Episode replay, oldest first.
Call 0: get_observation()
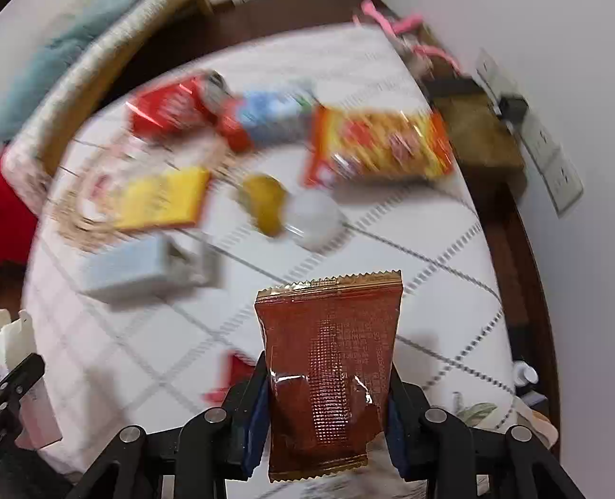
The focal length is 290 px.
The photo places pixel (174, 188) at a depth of 24.9 cm.
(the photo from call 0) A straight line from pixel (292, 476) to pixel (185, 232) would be 20.8 cm long.
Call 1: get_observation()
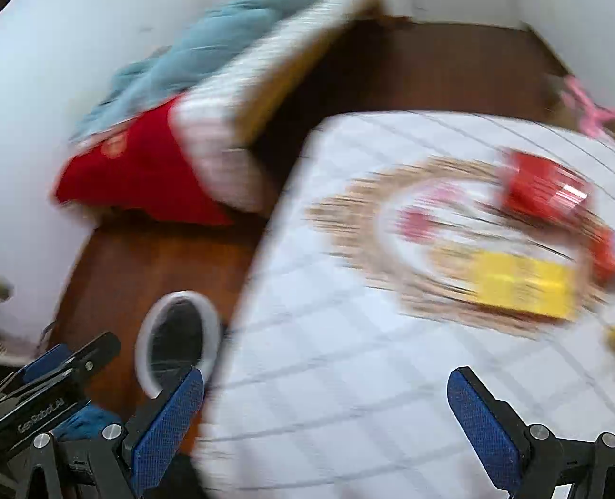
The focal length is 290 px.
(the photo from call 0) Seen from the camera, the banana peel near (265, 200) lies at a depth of 20.7 cm.
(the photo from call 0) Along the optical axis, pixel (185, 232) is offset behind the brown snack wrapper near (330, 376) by 14.9 cm.
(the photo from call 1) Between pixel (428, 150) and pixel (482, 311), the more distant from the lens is pixel (428, 150).
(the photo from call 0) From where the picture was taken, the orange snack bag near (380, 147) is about 20.1 cm away.
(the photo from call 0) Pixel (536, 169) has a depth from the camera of 43.7 cm.
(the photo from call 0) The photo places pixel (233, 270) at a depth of 21.3 cm.
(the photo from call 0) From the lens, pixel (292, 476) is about 8.6 cm away.
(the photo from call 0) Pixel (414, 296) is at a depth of 17.9 cm.
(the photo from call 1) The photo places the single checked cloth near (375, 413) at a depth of 21.7 cm.
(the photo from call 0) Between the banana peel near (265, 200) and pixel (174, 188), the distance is 10.4 cm.
